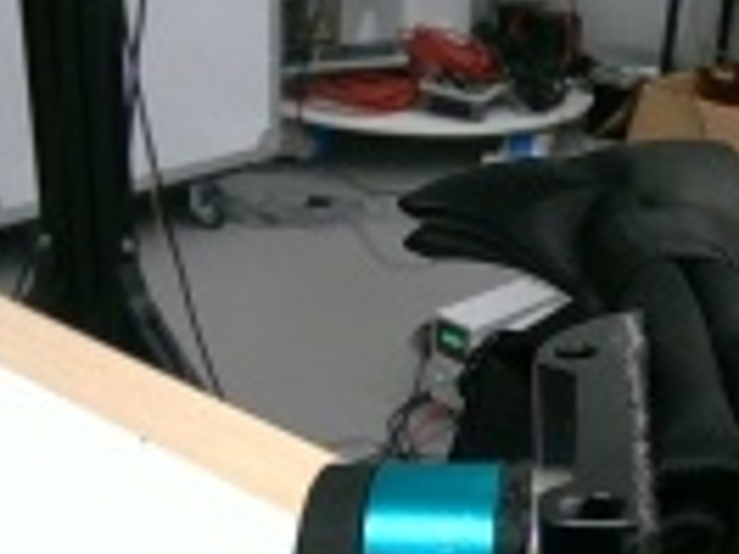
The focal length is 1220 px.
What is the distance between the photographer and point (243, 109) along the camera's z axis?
2.74m

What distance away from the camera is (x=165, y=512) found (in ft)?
1.68

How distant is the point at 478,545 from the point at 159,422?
0.53 m

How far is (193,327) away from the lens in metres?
2.22

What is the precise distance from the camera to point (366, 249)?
2604 millimetres

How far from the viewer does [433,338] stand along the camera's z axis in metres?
1.93

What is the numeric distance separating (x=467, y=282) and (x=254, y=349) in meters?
0.50

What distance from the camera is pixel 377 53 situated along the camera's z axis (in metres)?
3.13

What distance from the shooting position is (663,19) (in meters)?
3.35

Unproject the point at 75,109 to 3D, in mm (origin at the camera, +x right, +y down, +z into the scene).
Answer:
(-313, -181, 1435)

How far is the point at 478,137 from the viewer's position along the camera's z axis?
294.8 centimetres

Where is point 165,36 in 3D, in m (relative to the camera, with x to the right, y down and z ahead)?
(-0.380, -0.463, 2.519)

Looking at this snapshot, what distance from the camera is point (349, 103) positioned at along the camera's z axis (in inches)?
119.44

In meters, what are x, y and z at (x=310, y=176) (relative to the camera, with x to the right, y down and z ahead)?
(-0.125, -0.236, 3.004)

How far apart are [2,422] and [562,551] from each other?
53.3 cm
